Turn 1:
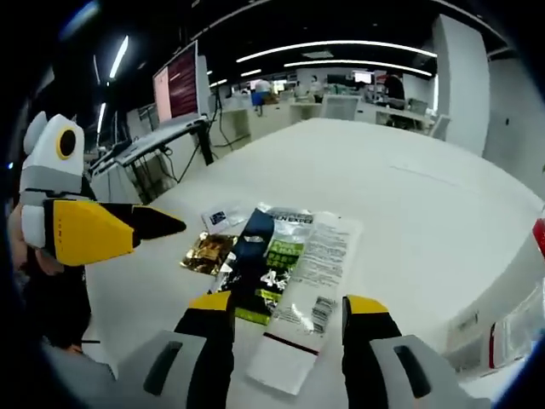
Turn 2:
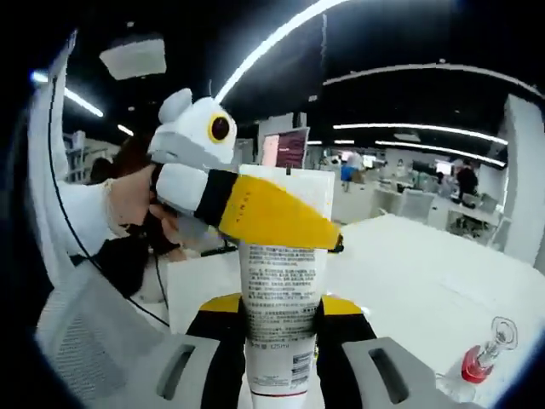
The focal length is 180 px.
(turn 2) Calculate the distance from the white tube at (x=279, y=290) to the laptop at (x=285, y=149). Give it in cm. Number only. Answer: 65.7
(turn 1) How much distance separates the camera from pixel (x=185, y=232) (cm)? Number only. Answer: 24.2
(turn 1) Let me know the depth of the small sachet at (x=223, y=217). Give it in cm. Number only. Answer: 25.9
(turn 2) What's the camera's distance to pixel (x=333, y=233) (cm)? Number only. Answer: 8.0
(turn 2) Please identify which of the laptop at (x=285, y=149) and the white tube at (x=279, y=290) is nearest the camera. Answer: white tube
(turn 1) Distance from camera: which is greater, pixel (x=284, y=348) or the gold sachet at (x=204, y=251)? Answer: gold sachet at (x=204, y=251)
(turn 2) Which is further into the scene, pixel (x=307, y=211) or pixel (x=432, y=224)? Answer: pixel (x=432, y=224)
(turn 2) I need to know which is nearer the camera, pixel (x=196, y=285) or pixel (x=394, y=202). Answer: pixel (x=196, y=285)
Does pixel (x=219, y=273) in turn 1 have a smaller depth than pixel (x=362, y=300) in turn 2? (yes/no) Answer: Yes
